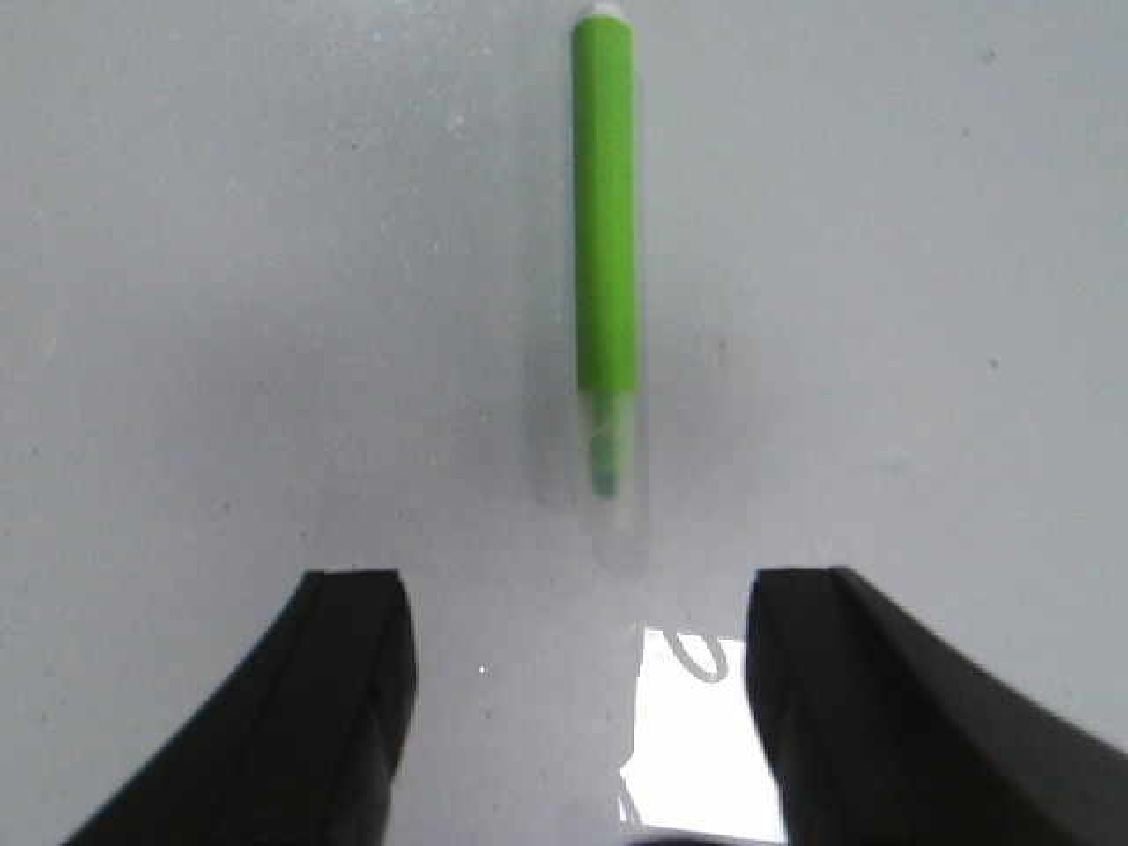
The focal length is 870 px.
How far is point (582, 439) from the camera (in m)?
0.23
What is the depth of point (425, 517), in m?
0.23
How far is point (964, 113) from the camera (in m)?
0.24
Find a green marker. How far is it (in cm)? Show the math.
Position in the image: (601, 51)
Edges: (575, 260), (633, 259)
Apparent size = √((633 - 575)² + (260 - 259)²) = 58 px
True size ≈ 1.5 cm
Depth = focal length · true size / apparent size = 870 · 1.5 / 58 = 22.5 cm
